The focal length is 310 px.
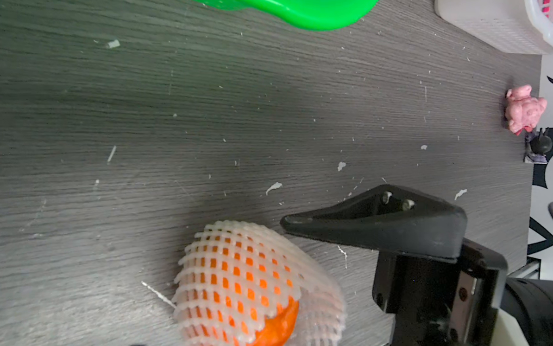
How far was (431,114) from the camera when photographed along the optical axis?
0.362 meters

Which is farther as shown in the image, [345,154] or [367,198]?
[345,154]

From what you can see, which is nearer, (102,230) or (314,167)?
(102,230)

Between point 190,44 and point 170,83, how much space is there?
0.027 m

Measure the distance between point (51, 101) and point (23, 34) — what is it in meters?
0.030

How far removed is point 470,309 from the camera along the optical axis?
135mm

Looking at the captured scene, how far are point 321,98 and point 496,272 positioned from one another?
0.178 m

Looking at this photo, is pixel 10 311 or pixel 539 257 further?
pixel 539 257

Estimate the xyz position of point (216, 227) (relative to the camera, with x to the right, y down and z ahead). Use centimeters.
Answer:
(-3.7, 3.3, 20.0)

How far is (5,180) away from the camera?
0.157 meters

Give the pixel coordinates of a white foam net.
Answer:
[248, 288]

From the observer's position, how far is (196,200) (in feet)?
0.690

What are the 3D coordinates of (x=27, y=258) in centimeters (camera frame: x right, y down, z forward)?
(-12.6, 4.1, 16.3)

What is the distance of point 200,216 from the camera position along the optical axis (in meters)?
0.212

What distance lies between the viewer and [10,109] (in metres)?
0.158

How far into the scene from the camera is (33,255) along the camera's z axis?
16.4 cm

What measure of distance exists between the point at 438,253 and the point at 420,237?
1.3 centimetres

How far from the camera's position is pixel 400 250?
134 mm
